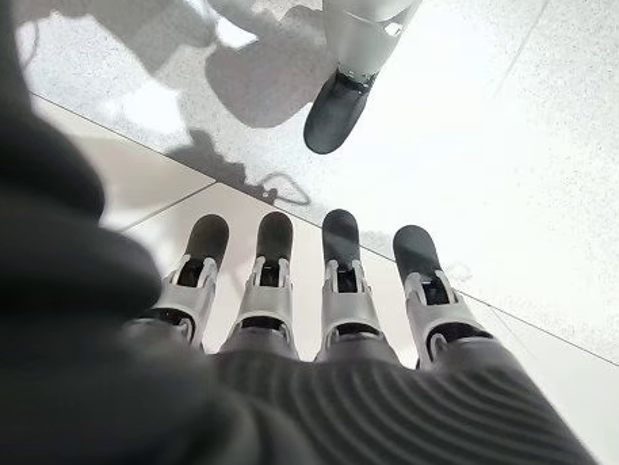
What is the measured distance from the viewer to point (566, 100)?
56.5 centimetres

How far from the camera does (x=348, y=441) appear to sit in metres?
0.057

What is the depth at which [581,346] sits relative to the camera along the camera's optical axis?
25.99 inches

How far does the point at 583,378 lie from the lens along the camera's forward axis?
19.22 inches

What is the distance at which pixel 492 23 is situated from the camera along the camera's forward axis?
0.546 metres

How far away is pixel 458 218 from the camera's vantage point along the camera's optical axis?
62.4 cm

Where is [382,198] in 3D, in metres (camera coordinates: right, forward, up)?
(0.110, 0.623, 0.052)

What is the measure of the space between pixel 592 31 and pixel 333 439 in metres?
0.664

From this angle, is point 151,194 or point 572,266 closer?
point 151,194

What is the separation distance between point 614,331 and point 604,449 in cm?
39.4

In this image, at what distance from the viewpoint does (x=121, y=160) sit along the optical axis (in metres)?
0.451

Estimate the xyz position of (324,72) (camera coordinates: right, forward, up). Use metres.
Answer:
(0.020, 0.580, 0.229)

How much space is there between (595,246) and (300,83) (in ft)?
1.604

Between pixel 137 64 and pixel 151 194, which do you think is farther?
pixel 137 64

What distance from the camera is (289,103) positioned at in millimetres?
592

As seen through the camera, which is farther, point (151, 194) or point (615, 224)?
point (615, 224)

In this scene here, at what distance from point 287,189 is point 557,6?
41.9 cm
